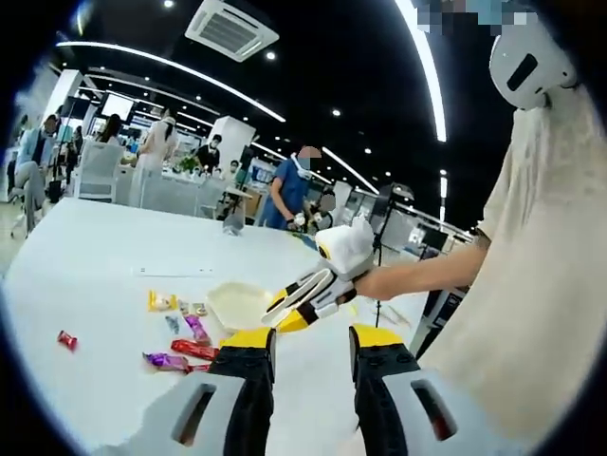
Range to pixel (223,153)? 4995 mm.
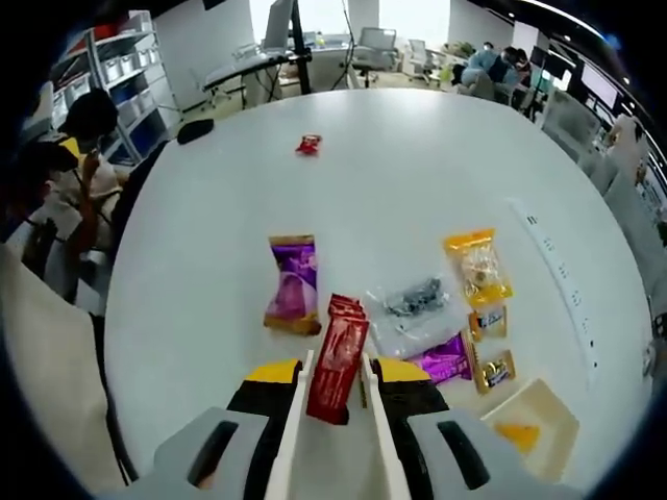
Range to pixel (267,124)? 346 mm.
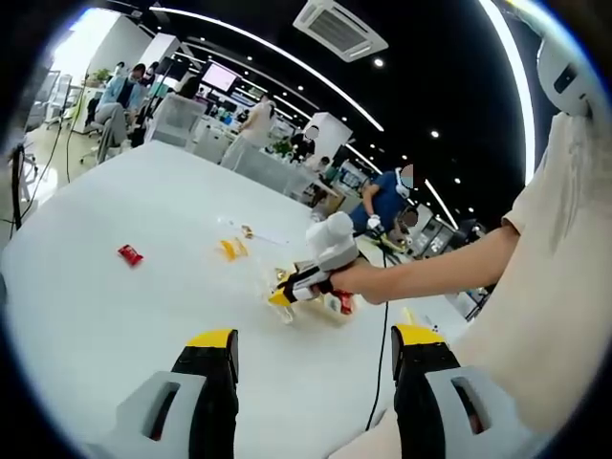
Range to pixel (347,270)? 299 mm.
